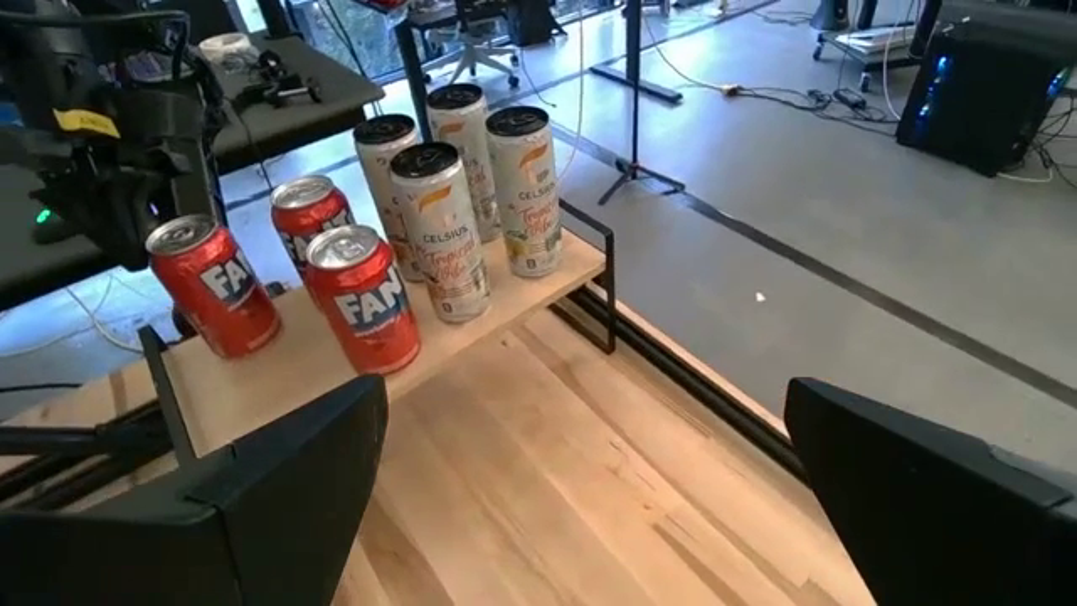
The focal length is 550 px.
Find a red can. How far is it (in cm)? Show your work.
Position in the image: (204, 271)
Endpoints: (171, 220), (254, 349)
Size in the image = √((254 − 171)² + (349 − 220)²) = 153 px
Actual size ≈ 13.0 cm
Distance = focal length × actual size / size in the image = 550 × 13.0 / 153 = 46.7 cm
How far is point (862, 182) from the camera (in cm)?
241.6
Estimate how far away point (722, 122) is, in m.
2.950
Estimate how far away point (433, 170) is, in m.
0.413
